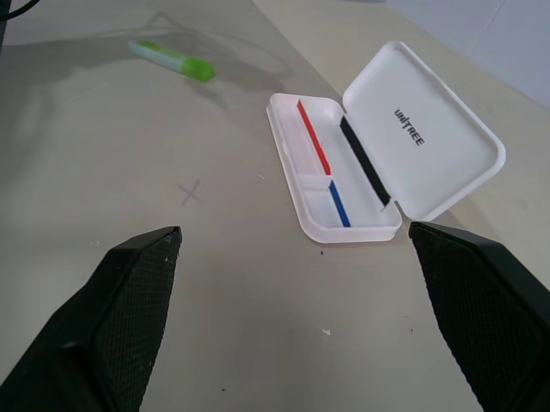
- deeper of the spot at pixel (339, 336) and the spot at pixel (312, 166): the spot at pixel (312, 166)
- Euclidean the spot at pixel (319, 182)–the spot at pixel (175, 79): 0.20 meters
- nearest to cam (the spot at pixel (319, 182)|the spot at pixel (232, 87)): the spot at pixel (319, 182)
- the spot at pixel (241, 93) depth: 0.37 meters
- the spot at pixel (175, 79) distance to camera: 0.37 meters
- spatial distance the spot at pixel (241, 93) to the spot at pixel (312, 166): 0.13 meters
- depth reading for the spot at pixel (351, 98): 0.35 meters
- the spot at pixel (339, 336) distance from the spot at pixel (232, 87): 0.29 meters
